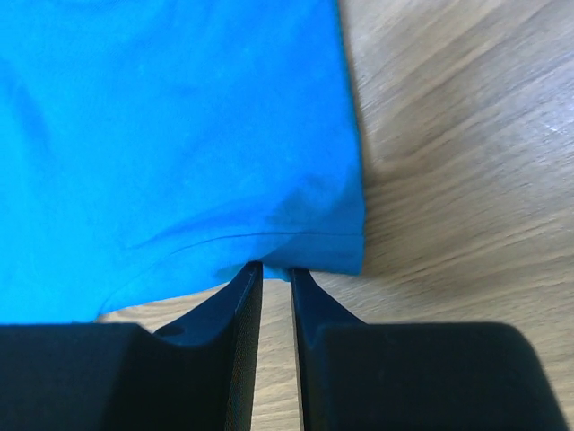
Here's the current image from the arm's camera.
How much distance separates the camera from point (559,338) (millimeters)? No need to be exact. 120 millimeters
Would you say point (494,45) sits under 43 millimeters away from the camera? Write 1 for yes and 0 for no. 0
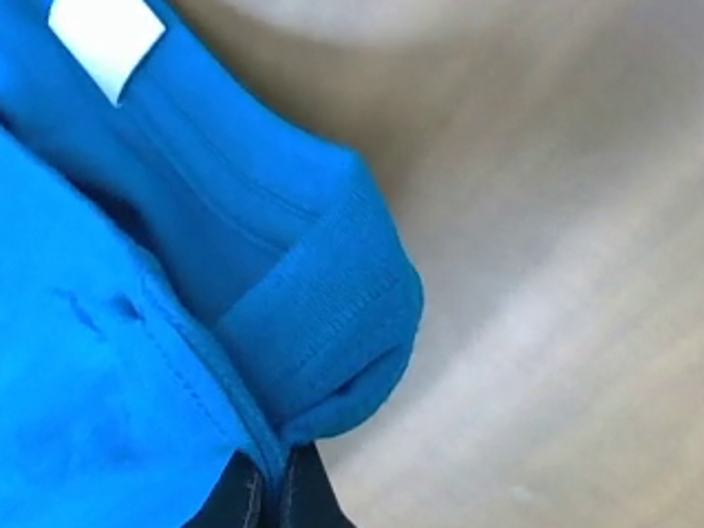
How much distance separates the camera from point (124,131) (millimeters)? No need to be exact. 205 millimeters
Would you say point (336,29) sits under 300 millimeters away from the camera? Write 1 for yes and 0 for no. 1
